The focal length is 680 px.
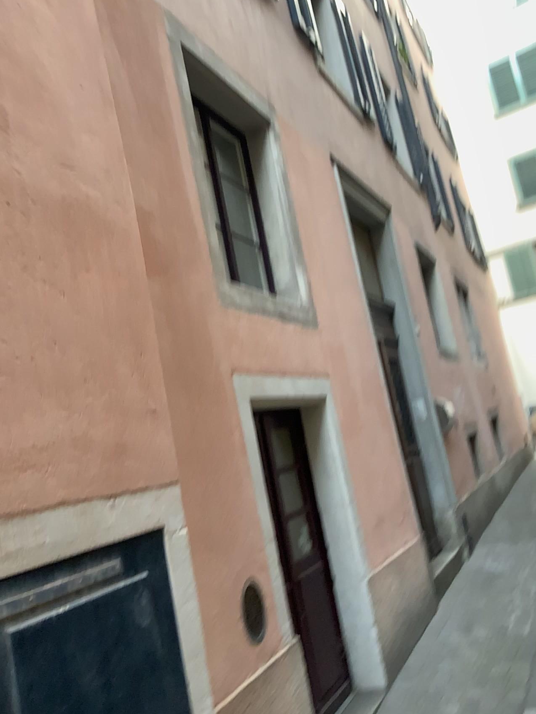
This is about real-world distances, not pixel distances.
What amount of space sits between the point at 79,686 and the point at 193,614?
1.67ft

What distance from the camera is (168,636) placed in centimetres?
196

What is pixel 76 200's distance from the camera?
80.0 inches

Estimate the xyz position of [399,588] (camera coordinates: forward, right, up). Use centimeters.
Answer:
(432, 83, -146)

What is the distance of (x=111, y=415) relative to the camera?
6.38ft

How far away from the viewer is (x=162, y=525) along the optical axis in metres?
2.04

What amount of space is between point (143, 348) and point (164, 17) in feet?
6.39

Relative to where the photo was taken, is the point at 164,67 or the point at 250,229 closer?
the point at 164,67

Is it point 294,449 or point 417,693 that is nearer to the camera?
point 417,693

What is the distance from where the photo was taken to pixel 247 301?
3.40 metres

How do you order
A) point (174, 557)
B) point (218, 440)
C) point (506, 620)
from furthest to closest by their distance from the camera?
point (506, 620) → point (218, 440) → point (174, 557)

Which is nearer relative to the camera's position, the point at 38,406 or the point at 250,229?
the point at 38,406

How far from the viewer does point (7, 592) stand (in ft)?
4.86

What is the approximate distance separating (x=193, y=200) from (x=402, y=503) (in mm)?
2870

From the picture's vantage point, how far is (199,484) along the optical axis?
253 centimetres

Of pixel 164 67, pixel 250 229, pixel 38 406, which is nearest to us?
pixel 38 406

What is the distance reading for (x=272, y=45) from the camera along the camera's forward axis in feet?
15.8

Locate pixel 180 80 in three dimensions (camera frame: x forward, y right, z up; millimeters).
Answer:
(3239, -420, 1336)

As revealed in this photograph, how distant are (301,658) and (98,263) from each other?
1.94 meters

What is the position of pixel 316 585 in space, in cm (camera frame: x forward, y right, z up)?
(383, 27, -128)

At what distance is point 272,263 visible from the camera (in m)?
4.10

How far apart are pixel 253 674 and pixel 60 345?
1517 mm

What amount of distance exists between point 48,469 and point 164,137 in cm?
177
